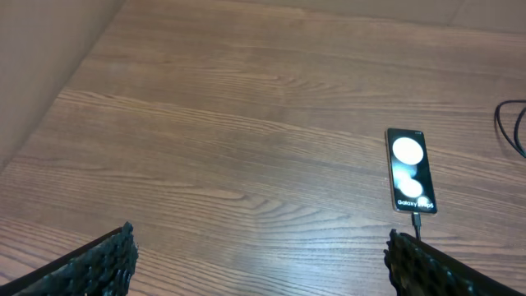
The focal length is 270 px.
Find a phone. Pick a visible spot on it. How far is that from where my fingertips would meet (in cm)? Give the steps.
Where the fingertips would meet: at (261, 243), depth ≈ 9.5 cm
Phone: at (409, 173), depth ≈ 48.4 cm
Forward = object depth - fingertip depth = 48.4 - 9.5 = 38.9 cm
Right of the fingertips ≈ 26.7 cm
Down from the fingertips ≈ 1.1 cm
Total distance = sqrt(forward^2 + right^2 + down^2) = sqrt(38.9^2 + 26.7^2 + 1.1^2) = 47.2 cm
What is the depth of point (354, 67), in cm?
61.1
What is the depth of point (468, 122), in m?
0.54
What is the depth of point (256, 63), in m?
0.62
